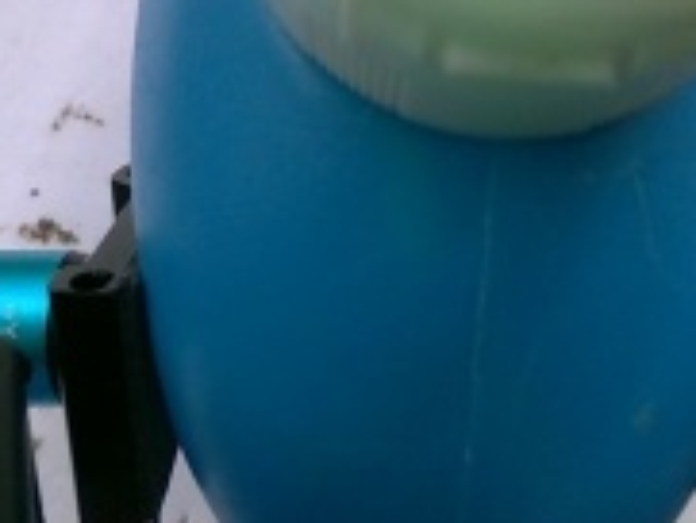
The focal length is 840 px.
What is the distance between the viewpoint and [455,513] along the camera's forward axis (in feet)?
0.258

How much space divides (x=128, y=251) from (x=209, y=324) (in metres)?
0.019

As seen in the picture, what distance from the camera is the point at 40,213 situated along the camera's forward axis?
228 millimetres

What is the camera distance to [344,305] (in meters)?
0.072

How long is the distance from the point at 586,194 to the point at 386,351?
21mm

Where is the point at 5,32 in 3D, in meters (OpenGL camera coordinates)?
(-0.100, 0.067, -0.237)

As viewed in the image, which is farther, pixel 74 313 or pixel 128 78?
pixel 128 78

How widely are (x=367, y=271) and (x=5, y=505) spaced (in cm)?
3.2

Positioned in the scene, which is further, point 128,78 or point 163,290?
point 128,78

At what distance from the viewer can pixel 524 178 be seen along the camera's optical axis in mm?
68

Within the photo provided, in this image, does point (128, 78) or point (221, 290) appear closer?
point (221, 290)

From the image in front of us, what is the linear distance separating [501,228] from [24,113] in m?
0.198

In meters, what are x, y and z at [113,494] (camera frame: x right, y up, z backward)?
(-0.025, -0.024, -0.090)

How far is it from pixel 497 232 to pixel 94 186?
0.595 feet

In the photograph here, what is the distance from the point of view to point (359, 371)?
74 mm

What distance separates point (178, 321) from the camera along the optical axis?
8.1cm

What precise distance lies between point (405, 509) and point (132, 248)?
0.040m

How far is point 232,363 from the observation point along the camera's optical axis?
0.077m

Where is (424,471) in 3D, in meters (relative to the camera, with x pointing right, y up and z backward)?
(0.007, -0.019, -0.077)

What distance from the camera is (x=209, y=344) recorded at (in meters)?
0.078

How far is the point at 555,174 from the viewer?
0.223ft
